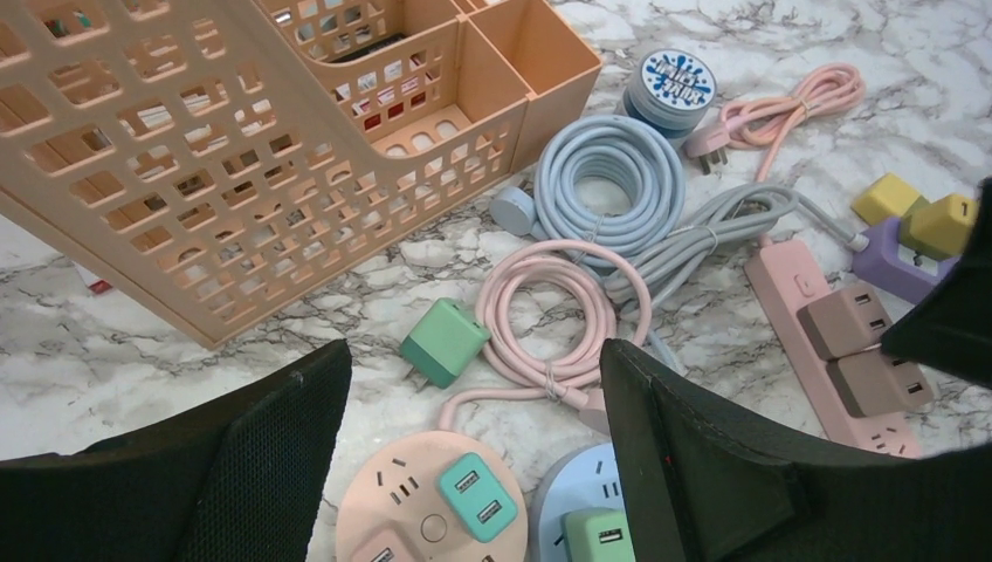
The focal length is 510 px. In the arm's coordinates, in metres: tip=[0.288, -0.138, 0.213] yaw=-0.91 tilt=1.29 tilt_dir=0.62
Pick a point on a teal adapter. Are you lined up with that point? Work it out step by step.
Teal adapter: pixel (479, 497)
Where the gripper would land if lowered vertically: (446, 431)
Error right in the image ~ 0.015 m
Error up in the image ~ -0.037 m
Image right, in the arm's axes = (cos(yaw), sin(yaw)) = (cos(-0.91), sin(-0.91)) = (0.614, -0.790)
Image up, in the arm's axes = (-sin(yaw), cos(yaw)) = (0.790, 0.614)
Move = error right * image right + error up * image up = 0.015 * (0.614, -0.790) + (-0.037) * (0.790, 0.614) = (-0.020, -0.035) m
Target = tip + move = (0.288, -0.138) + (-0.020, -0.035) = (0.268, -0.173) m
Distance to move = sqrt((-0.020)**2 + (-0.035)**2) = 0.040 m
Lined up (within 0.02 m)? 0.040 >= 0.02, so no
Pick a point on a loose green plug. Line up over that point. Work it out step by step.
Loose green plug: pixel (445, 342)
Where the gripper would land if lowered vertically: (446, 431)
Error right in the image ~ -0.002 m
Error up in the image ~ 0.054 m
Image right, in the arm's axes = (cos(yaw), sin(yaw)) = (cos(-0.91), sin(-0.91)) = (0.614, -0.790)
Image up, in the arm's axes = (-sin(yaw), cos(yaw)) = (0.790, 0.614)
Move = error right * image right + error up * image up = -0.002 * (0.614, -0.790) + 0.054 * (0.790, 0.614) = (0.041, 0.035) m
Target = tip + move = (0.288, -0.138) + (0.041, 0.035) = (0.329, -0.103) m
Distance to move = sqrt(0.041**2 + 0.035**2) = 0.054 m
Lined up before the move (within 0.02 m)? 0.054 >= 0.02, so no
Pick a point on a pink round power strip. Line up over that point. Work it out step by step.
Pink round power strip: pixel (397, 498)
Where the gripper would land if lowered vertically: (446, 431)
Error right in the image ~ -0.026 m
Error up in the image ~ -0.037 m
Image right, in the arm's axes = (cos(yaw), sin(yaw)) = (cos(-0.91), sin(-0.91)) = (0.614, -0.790)
Image up, in the arm's axes = (-sin(yaw), cos(yaw)) = (0.790, 0.614)
Move = error right * image right + error up * image up = -0.026 * (0.614, -0.790) + (-0.037) * (0.790, 0.614) = (-0.045, -0.002) m
Target = tip + move = (0.288, -0.138) + (-0.045, -0.002) = (0.243, -0.140) m
Distance to move = sqrt((-0.045)**2 + (-0.002)**2) = 0.045 m
Lined up before the move (within 0.02 m)? 0.045 >= 0.02, so no
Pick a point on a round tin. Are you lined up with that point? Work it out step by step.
Round tin: pixel (679, 82)
Where the gripper would land if lowered vertically: (446, 431)
Error right in the image ~ 0.164 m
Error up in the image ~ 0.252 m
Image right, in the arm's axes = (cos(yaw), sin(yaw)) = (cos(-0.91), sin(-0.91)) = (0.614, -0.790)
Image up, in the arm's axes = (-sin(yaw), cos(yaw)) = (0.790, 0.614)
Move = error right * image right + error up * image up = 0.164 * (0.614, -0.790) + 0.252 * (0.790, 0.614) = (0.300, 0.025) m
Target = tip + move = (0.288, -0.138) + (0.300, 0.025) = (0.588, -0.113) m
Distance to move = sqrt(0.300**2 + 0.025**2) = 0.301 m
Lined up (within 0.02 m)? 0.301 >= 0.02, so no
